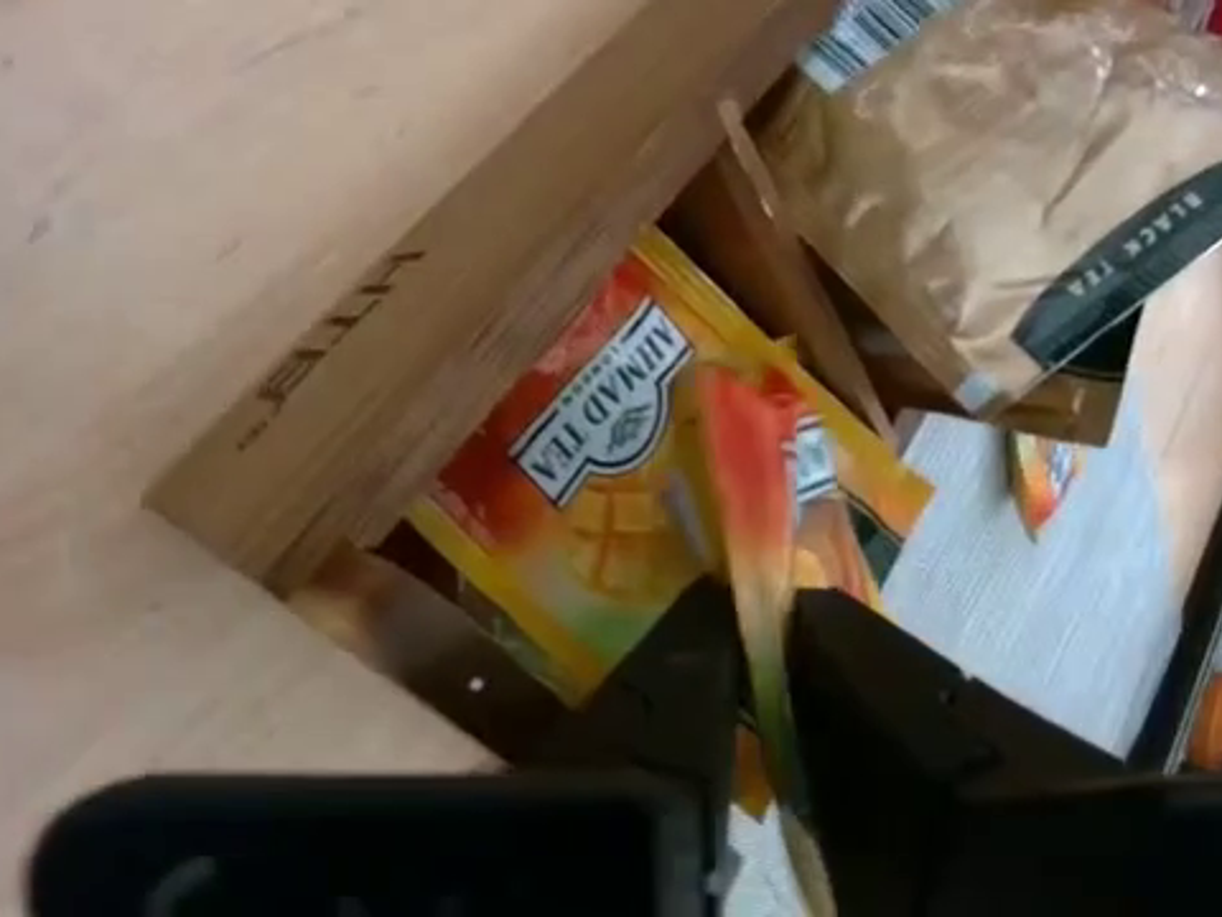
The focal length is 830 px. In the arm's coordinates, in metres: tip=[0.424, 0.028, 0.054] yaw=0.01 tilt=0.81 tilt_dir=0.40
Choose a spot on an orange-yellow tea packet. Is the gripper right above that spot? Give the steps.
Orange-yellow tea packet: at (739, 520)
Where the gripper would land: (521, 546)
Gap right in the picture ~ -0.014 m, after correcting for the viewing angle (in raw pixels, the point is right of the landing spot)
Gap up in the picture ~ 0.013 m
Picture right, in the arm's axes = (cos(yaw), sin(yaw)) = (cos(0.01), sin(0.01)) = (1.000, 0.010)
Picture up, in the arm's axes = (-sin(yaw), cos(yaw)) = (-0.010, 1.000)
Move = gap right * picture right + gap up * picture up = -0.014 * (1.000, 0.010) + 0.013 * (-0.010, 1.000) = (-0.014, 0.013) m
Target = tip + move = (0.424, 0.028) + (-0.014, 0.013) = (0.410, 0.041) m
Distance to move = sqrt((-0.014)**2 + 0.013**2) = 0.019 m
Lined up (within 0.02 m)? 0.019 < 0.02, so yes
